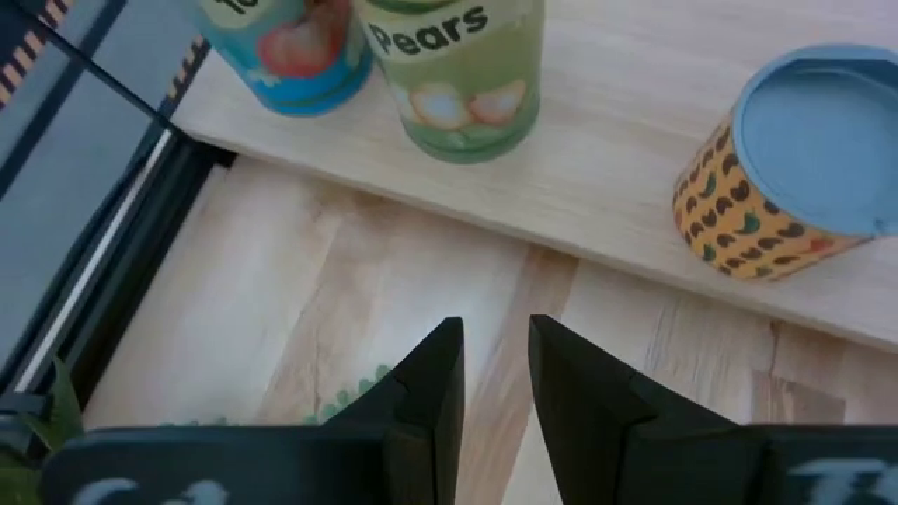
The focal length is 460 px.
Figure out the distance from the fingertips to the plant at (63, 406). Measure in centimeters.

17.2 centimeters

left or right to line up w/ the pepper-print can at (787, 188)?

right

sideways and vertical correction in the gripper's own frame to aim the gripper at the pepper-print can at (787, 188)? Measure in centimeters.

right: 9.2 centimeters and up: 2.8 centimeters

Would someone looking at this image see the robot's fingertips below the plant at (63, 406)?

no

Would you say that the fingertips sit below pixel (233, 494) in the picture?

no

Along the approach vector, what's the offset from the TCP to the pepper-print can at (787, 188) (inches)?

1.6 inches

